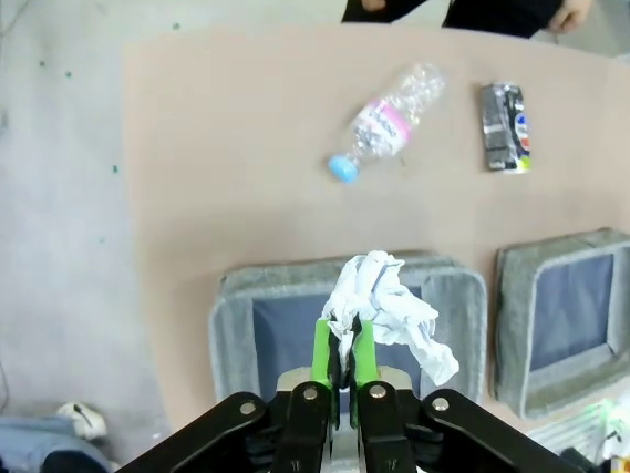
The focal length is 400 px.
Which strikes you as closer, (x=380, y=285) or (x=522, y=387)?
(x=380, y=285)

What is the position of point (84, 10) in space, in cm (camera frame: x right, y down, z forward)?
(-85.6, -83.9, 114.7)

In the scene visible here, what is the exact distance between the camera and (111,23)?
1174 mm

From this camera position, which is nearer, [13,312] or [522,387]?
[522,387]

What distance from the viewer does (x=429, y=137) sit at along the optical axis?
46.0cm

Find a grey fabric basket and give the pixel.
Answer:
(233, 307)

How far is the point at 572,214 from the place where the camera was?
502 mm

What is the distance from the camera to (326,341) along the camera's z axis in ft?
0.438

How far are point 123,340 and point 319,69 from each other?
1.227 meters

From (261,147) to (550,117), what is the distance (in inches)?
15.76

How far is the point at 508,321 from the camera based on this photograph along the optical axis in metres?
0.452

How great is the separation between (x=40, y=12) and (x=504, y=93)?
161.7 centimetres

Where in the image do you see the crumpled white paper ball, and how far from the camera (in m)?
(389, 307), 0.150 m

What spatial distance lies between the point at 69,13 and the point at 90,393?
1.438 metres

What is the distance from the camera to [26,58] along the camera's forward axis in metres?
1.129

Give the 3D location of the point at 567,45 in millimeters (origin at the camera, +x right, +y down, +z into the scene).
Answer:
(1144, -873, 1426)

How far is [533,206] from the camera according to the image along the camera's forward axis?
1.608ft

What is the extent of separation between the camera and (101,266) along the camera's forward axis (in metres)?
1.256

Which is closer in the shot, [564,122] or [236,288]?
[236,288]
